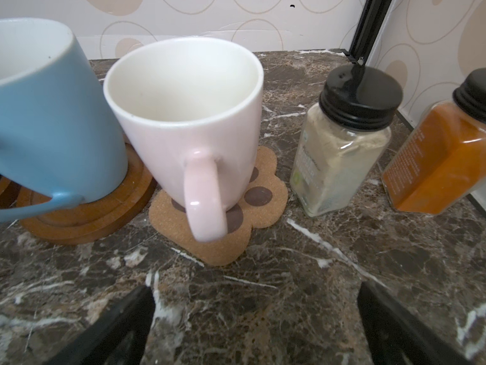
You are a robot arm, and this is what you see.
Looking down the gripper's axis, the fingertips are behind the paw-shaped coaster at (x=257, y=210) by 0.089 metres.
The left-right offset of the paw-shaped coaster with respect to the end effector is 0.003 metres right.
